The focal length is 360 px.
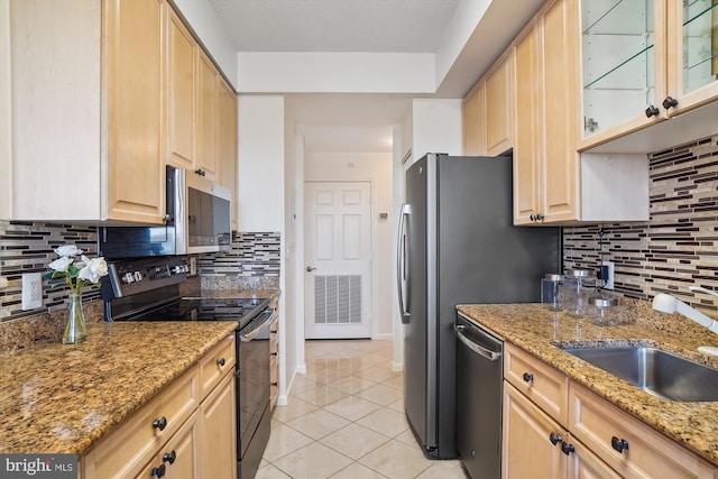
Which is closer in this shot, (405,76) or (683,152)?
(683,152)

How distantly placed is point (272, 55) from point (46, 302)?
2.13 meters

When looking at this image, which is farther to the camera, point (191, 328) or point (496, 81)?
point (496, 81)

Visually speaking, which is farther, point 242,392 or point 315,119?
point 315,119

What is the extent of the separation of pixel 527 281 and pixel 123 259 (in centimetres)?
212

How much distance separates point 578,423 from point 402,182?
8.32 ft

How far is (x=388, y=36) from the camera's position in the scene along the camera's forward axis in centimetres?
246

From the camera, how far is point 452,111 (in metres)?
2.84

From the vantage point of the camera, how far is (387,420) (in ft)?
8.24

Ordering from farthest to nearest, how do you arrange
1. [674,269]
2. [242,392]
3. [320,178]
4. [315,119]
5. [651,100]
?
[320,178] > [315,119] > [242,392] > [674,269] > [651,100]

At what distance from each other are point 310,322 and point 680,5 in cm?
421

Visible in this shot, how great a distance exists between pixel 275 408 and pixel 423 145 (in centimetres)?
230

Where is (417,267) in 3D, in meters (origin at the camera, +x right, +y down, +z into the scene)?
(0.35, 0.17, 2.14)

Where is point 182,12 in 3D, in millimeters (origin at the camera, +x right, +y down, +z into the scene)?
(-884, -1134, 1802)

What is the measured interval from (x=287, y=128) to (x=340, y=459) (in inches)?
95.5

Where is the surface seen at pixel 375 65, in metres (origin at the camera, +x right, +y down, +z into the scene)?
(0.12, -1.29, 2.67)

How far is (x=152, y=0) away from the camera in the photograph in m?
1.56

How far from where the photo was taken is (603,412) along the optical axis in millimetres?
950

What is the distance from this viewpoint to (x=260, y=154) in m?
2.74

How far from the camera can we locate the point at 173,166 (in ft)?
5.61

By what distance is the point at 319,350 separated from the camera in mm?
4164

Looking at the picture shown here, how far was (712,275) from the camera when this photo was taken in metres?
1.28

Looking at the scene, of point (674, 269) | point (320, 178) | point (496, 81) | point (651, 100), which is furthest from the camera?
point (320, 178)
